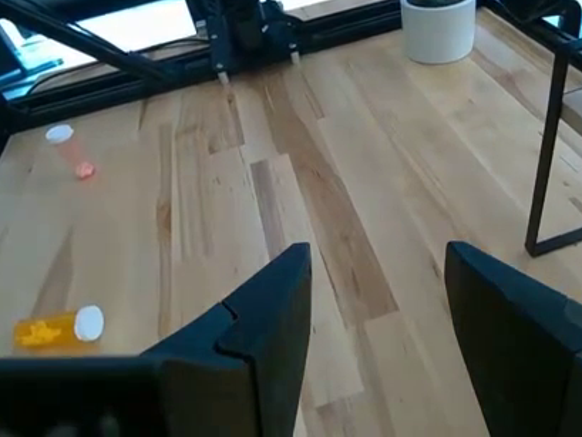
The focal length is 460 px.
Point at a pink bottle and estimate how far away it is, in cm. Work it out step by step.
Location: (59, 135)
Edge pixels: (53, 126), (91, 174)
Apparent span = √((91 − 53)² + (174 − 126)²) = 61 px
Actual span ≈ 6.6 cm
Depth = focal length × actual span ÷ apparent span = 460 × 6.6 ÷ 61 = 49.8 cm
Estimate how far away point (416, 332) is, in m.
0.336
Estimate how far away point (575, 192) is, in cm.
41.1
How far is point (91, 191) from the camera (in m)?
0.516
